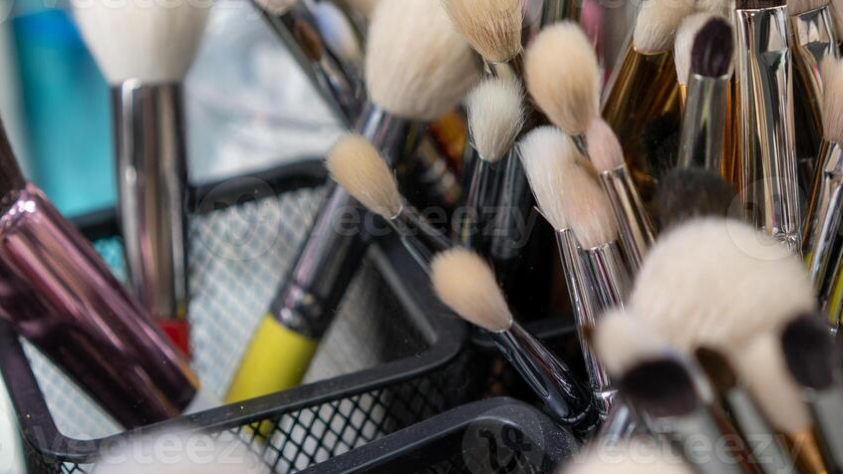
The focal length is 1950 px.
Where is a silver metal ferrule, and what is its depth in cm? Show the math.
Location: (151, 194)
Endpoints: (143, 83), (163, 320)
Apparent size = sqrt((163 - 143)**2 + (320 - 83)**2) = 238 px
True size ~ 4.9 cm
Distance = focal length * true size / apparent size = 1950 * 4.9 / 238 = 40.1 cm
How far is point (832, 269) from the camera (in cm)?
35.4
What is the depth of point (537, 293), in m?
0.390
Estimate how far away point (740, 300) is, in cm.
29.7
